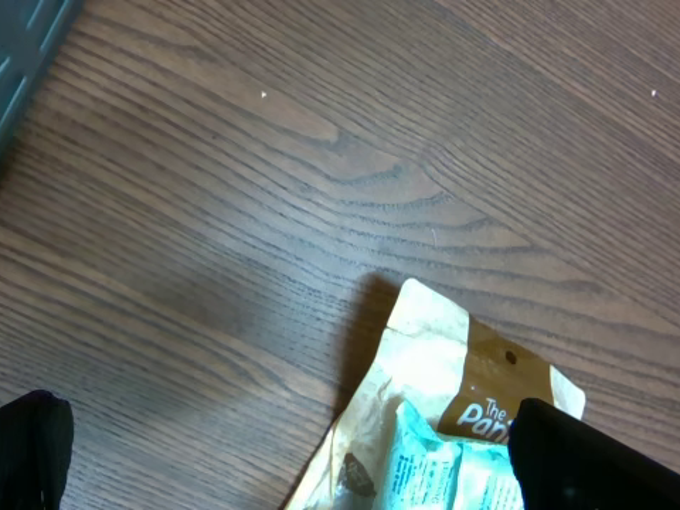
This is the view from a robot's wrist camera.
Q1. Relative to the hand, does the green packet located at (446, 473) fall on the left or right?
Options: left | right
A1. right

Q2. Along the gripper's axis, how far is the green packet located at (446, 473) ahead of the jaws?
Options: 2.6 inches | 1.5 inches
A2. 2.6 inches

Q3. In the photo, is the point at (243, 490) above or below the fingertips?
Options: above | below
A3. below

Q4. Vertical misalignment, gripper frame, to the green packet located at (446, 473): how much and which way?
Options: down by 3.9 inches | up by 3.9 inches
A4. down by 3.9 inches

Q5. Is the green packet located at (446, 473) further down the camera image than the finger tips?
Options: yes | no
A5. yes

